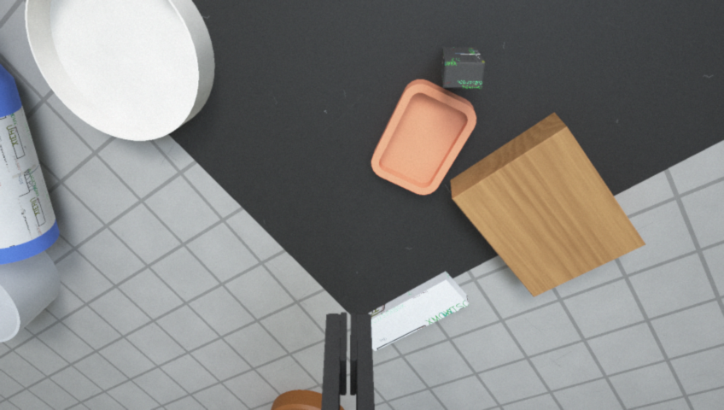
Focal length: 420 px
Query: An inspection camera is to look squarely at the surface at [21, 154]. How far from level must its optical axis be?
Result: Approx. 4°.
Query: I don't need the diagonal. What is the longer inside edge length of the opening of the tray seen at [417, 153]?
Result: Approx. 6.2 centimetres.
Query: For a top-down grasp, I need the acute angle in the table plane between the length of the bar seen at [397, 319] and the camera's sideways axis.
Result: Approx. 41°.
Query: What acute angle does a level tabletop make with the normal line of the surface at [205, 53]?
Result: Approx. 1°.
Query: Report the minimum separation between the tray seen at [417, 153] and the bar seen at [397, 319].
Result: Approx. 8.2 centimetres.
